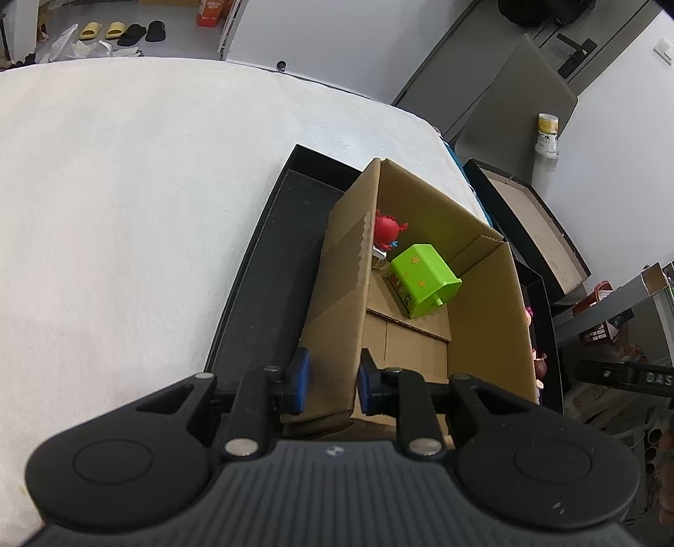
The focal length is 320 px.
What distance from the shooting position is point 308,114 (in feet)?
1.352

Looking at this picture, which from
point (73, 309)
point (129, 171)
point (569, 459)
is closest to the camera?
point (569, 459)

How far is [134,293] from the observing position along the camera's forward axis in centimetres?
19.6

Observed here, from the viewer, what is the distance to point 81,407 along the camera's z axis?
141 mm

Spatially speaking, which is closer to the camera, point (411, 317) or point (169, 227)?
point (169, 227)

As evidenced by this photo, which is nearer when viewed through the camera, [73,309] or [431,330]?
[73,309]

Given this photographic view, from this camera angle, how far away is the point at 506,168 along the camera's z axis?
77.8 centimetres

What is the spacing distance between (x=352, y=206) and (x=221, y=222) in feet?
0.389

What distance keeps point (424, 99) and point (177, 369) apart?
5.141 feet

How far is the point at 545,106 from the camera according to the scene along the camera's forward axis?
0.649m

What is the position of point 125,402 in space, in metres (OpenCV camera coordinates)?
(-0.134, 0.078, 0.159)

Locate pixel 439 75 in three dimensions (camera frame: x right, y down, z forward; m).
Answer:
(0.505, -0.984, 1.201)

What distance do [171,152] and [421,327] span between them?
0.301 meters

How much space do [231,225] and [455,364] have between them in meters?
0.235

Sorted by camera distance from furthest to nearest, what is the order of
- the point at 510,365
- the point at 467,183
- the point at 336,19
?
the point at 336,19
the point at 467,183
the point at 510,365

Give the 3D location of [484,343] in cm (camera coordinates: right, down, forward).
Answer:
(12.8, 5.3, 24.2)

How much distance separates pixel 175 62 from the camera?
0.348m

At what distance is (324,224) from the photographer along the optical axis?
12.38 inches

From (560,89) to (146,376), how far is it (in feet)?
3.631

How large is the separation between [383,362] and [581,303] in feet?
1.990

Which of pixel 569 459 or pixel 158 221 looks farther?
pixel 158 221

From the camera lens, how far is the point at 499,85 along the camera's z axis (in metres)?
0.584

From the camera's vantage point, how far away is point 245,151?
31.8 cm
